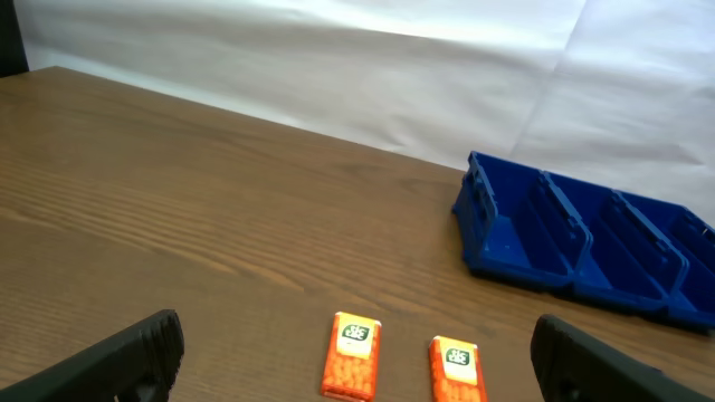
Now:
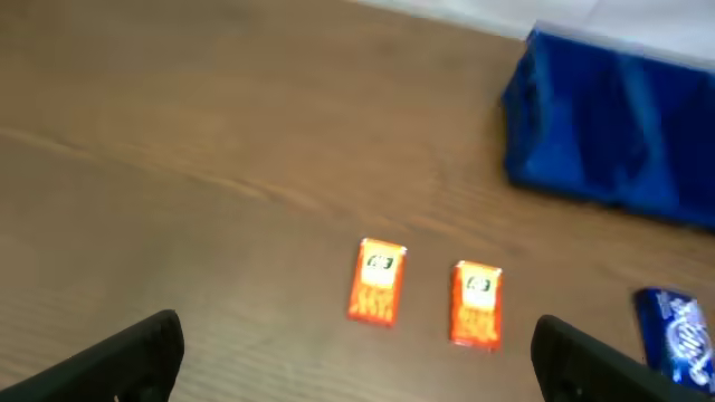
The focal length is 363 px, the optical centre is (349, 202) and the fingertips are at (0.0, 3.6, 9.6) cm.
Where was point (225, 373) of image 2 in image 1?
out of view
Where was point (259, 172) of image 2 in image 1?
[231, 251]
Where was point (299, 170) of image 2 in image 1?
[271, 252]
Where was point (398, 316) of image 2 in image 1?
[377, 391]
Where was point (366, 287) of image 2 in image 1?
[341, 359]
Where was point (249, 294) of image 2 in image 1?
[214, 365]
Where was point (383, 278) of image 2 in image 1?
[359, 350]
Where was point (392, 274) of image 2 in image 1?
[368, 346]
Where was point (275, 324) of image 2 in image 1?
[243, 399]
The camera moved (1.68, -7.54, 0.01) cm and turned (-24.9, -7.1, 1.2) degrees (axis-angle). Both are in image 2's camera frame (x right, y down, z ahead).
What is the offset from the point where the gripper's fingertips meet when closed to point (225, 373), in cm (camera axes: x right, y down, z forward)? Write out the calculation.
Same point in image 1: out of view, so can't triangulate
Estimated depth ≈ 25.3 cm
Right of the camera ≈ -8.8 cm
Down from the camera ≈ 12.1 cm
From the fingertips = (right, down, depth) − fingertips = (-8.8, 12.1, 25.3) − (0.0, 3.6, 9.6) = (-8.8, 8.5, 15.7) cm
Is that point where the fingertips would close? no
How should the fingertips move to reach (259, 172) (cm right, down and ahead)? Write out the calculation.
Same point in image 1: (231, 251)
Lens distortion: small
Corrected for the turn = (231, 251) rotated by (24.9, 7.1, -1.2) degrees = (276, 92)
Shift in y = 92 − 172 = -80 px
Pixels from centre = 92 − 202 = -110 px
Depth = (focal length × move down − pixels from centre × move ahead) / shift = (363 × (-7.54) − (-110) × 0.01) / (-80) = (-2737.02 − (-1.1)) / (-80) = -2735.92 / (-80) = 34.2 cm
Right of the camera = (x − centre x) × depth / focal length = (259 − 349) × 34.2 / 363 = -8.5 cm
Down from the camera = (y − centre y) × depth / focal length = (172 − 202) × 34.2 / 363 = -2.8 cm
From the fingertips = (right, down, depth) − fingertips = (-8.5, -2.8, 34.2) − (0.0, 3.6, 9.6) = (-8.5, -6.4, 24.6) cm
Is that point where the fingertips would close? no
